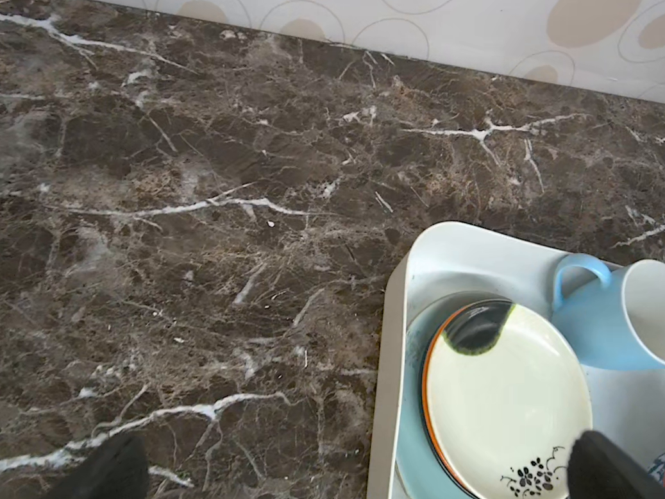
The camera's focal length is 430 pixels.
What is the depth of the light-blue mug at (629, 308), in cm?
34.2
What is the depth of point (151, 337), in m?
0.341
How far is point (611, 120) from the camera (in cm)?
59.7
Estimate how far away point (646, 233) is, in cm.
53.2
